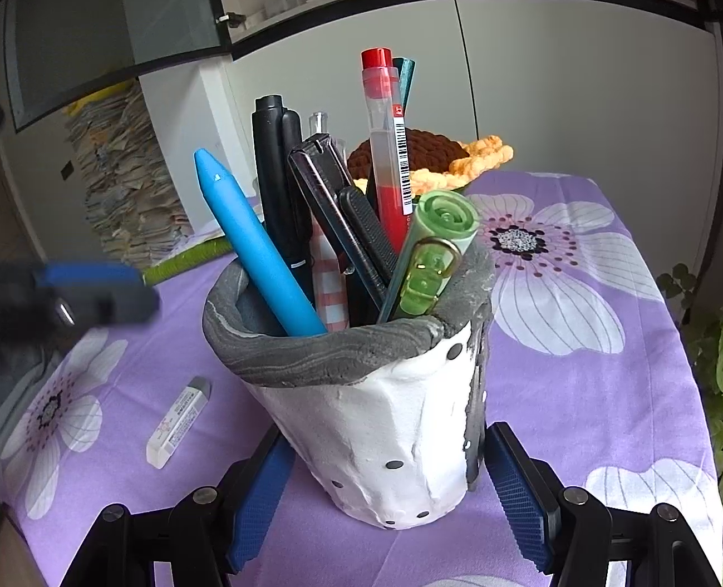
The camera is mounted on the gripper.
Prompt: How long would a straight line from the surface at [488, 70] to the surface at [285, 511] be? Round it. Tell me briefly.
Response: It's about 27 inches.

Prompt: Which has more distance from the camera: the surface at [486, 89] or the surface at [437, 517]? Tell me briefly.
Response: I'd go with the surface at [486, 89].

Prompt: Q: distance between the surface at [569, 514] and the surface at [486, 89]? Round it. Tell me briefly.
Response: approx 26 inches

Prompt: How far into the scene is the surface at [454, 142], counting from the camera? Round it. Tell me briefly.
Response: Its depth is about 11 inches.

